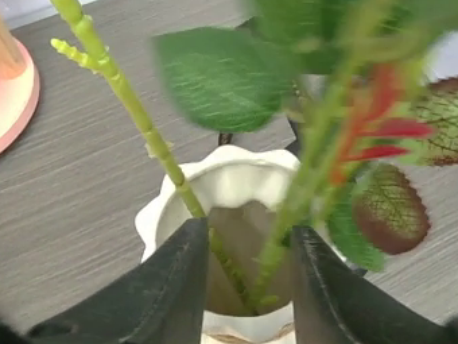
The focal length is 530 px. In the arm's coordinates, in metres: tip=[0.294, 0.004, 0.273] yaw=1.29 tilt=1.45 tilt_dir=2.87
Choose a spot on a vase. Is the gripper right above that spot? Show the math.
Vase: pixel (241, 217)
Spot straight below the gripper: (257, 292)
Gap right in the picture ≈ -0.006 m
Gap up in the picture ≈ 0.027 m
Picture right, in the arm's axes = (cos(yaw), sin(yaw)) = (cos(1.29), sin(1.29)) = (0.277, 0.961)
Picture up, in the arm's axes = (-sin(yaw), cos(yaw)) = (-0.961, 0.277)
Move = gap right × picture right + gap up × picture up = -0.006 × (0.277, 0.961) + 0.027 × (-0.961, 0.277) = (-0.028, 0.002) m
New position = tip + move = (0.294, 0.004) + (-0.028, 0.002) = (0.266, 0.006) m
Distance to move = √((-0.028)² + 0.002²) = 0.028 m
Lined up (within 0.02 m)? 0.028 ≥ 0.02, so no
